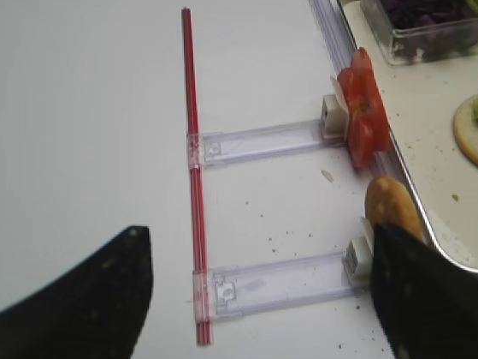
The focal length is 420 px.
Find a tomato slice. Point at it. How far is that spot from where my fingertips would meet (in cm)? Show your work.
Where the fingertips would meet: pixel (263, 253), depth ~ 12.1 cm
Tomato slice: pixel (362, 133), depth ~ 34.9 cm
Forward = object depth - fingertip depth = 34.9 - 12.1 = 22.8 cm
Right of the fingertips ~ 8.5 cm
Down from the fingertips ~ -4.7 cm
Total distance = sqrt(forward**2 + right**2 + down**2) = sqrt(22.8**2 + 8.5**2 + (-4.7)**2) = 24.8 cm
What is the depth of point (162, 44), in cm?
50.7
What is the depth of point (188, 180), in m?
0.394
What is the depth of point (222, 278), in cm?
33.9
